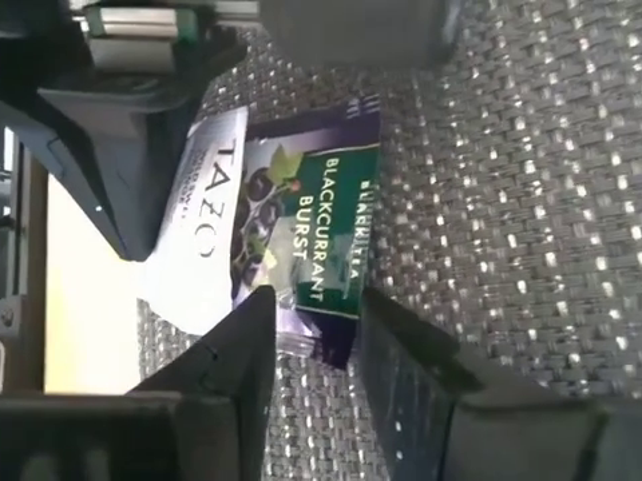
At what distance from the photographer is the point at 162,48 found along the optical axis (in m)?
0.093

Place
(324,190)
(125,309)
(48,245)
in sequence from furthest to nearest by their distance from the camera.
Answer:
1. (48,245)
2. (125,309)
3. (324,190)

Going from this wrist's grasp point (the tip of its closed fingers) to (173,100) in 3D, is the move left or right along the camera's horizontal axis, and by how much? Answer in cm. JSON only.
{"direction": "left", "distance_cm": 3.4}

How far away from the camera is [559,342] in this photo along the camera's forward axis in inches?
3.66

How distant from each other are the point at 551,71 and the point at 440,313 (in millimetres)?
59

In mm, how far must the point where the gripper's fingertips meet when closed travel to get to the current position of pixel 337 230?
22

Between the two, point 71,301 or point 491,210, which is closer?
point 491,210

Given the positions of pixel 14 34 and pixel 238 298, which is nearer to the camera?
pixel 14 34

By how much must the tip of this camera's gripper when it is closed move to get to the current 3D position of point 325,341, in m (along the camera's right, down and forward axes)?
(0.001, 0.008, 0.005)

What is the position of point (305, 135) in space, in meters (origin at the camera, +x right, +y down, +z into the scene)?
(-0.005, -0.030, 0.126)

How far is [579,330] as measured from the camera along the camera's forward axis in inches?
3.61

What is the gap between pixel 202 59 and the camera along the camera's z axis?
0.103 meters

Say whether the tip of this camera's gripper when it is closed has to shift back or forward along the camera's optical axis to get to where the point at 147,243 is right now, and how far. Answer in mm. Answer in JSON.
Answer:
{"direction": "forward", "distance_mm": 32}

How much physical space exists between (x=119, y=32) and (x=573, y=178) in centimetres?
10.4

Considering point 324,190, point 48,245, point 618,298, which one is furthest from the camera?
point 48,245

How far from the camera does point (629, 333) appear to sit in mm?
88

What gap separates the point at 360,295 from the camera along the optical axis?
0.111 m

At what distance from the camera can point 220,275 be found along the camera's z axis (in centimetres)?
13.1

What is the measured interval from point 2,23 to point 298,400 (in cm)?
11.7

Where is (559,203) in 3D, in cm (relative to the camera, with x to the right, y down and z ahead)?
(5.0, -0.8, 9.6)

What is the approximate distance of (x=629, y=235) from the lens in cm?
9.0

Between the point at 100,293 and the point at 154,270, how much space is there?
0.038 meters

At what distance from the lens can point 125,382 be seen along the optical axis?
15.1 centimetres

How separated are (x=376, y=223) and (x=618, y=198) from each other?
50 millimetres

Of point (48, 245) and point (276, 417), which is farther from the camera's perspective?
point (48, 245)

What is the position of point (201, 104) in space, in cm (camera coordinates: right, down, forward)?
(-4.2, -4.7, 14.8)
